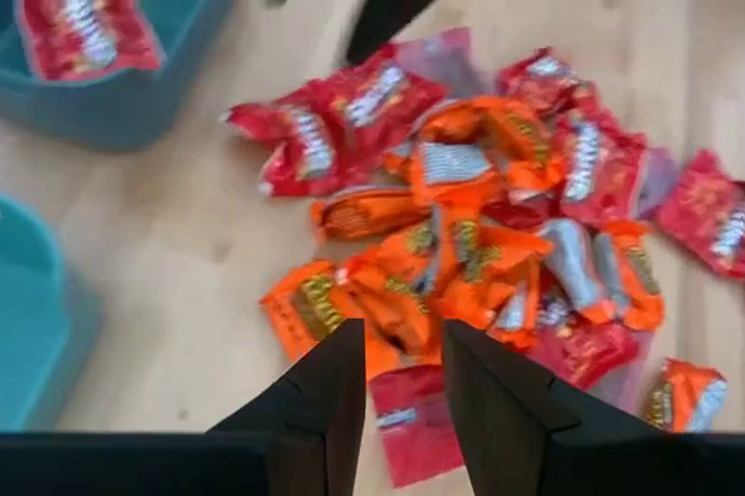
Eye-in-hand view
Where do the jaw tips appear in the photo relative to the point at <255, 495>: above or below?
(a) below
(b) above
(b) above
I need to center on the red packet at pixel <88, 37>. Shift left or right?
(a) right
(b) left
(b) left
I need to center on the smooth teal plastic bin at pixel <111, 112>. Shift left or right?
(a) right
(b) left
(b) left
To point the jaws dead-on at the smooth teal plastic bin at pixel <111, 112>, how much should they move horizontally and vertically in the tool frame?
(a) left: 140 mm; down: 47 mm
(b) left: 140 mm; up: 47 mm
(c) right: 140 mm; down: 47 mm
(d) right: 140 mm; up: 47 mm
(b) left: 140 mm; up: 47 mm
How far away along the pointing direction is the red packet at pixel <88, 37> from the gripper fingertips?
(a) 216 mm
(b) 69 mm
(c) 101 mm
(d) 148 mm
(a) 216 mm
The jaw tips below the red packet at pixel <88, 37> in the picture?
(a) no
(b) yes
(b) yes
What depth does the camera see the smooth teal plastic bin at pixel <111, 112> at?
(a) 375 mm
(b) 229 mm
(b) 229 mm
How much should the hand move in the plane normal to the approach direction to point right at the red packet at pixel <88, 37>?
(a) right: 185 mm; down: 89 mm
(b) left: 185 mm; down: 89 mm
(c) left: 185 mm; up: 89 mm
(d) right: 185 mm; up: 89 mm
(c) left: 185 mm; up: 89 mm
